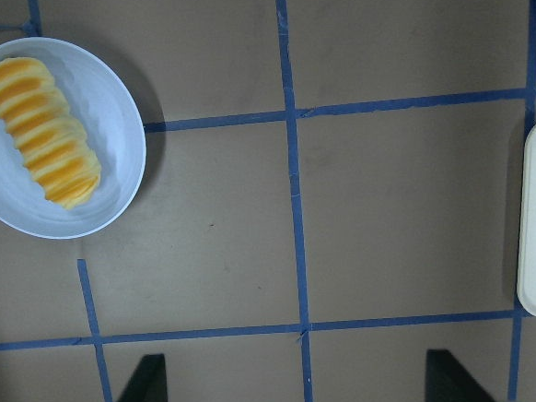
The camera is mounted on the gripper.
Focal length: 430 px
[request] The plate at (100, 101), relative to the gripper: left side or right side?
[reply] Left
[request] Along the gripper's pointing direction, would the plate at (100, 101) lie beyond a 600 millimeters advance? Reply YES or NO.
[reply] NO
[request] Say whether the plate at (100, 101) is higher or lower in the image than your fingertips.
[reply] Higher
